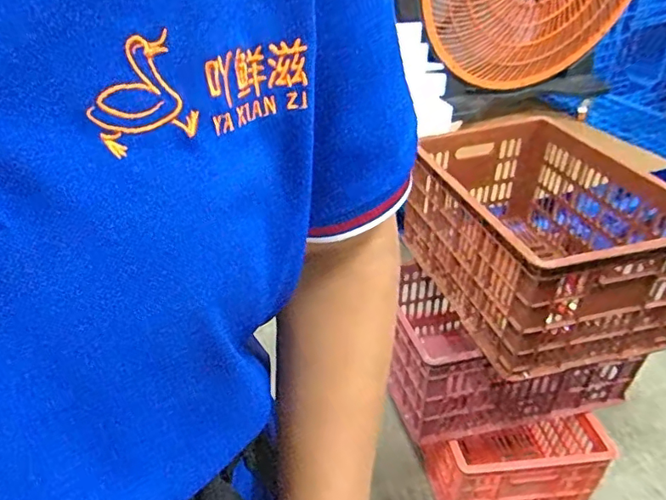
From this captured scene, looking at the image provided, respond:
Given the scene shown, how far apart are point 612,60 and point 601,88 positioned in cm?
68.7

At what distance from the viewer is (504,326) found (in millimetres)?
851

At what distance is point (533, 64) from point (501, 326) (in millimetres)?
1387

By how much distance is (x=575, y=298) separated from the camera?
810 millimetres

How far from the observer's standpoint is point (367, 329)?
301 mm

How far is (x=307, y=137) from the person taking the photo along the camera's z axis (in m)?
0.216

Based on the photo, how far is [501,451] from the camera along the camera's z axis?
1270mm

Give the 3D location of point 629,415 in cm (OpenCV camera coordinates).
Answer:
(69.7, 40.2, 132.0)

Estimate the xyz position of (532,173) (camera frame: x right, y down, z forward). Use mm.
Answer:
(410, -157, 1180)

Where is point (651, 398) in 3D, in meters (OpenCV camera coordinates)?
(0.823, 0.399, 1.465)

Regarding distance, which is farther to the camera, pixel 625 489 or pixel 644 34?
pixel 644 34

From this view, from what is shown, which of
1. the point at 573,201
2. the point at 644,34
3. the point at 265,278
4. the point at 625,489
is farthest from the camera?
the point at 644,34

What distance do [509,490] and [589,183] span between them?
23.98 inches

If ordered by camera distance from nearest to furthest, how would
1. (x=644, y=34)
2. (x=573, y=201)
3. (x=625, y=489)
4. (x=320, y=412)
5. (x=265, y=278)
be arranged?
(x=265, y=278)
(x=320, y=412)
(x=573, y=201)
(x=625, y=489)
(x=644, y=34)

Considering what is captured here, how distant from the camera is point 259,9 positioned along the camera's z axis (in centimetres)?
18.1

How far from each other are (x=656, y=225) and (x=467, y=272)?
0.299 meters

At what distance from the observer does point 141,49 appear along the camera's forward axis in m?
0.149

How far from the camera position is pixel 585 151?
1.026 metres

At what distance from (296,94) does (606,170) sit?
92.7 cm

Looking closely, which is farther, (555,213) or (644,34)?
(644,34)

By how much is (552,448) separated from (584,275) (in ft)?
2.014

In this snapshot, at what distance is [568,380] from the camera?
3.511 feet

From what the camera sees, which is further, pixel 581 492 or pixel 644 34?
pixel 644 34
